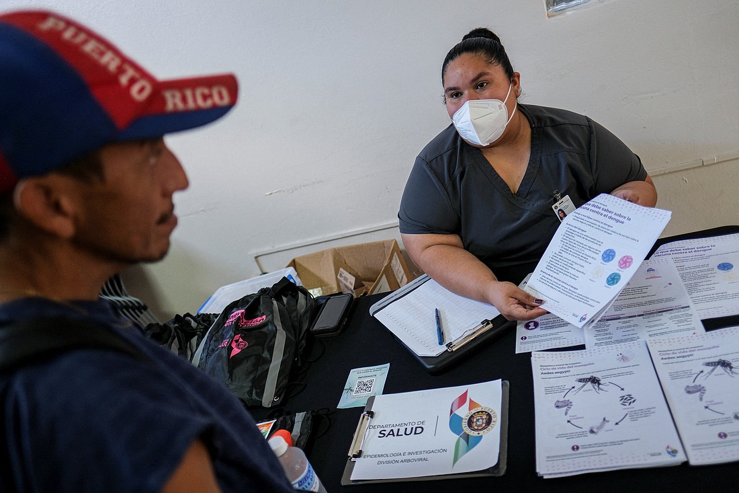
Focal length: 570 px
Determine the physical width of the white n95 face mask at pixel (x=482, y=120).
16 cm

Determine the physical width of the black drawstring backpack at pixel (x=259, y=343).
29 cm

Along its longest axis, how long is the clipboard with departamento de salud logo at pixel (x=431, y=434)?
29 cm

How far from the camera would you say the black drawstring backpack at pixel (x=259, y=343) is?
133 cm

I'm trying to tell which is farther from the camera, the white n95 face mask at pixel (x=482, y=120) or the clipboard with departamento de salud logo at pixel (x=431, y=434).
The white n95 face mask

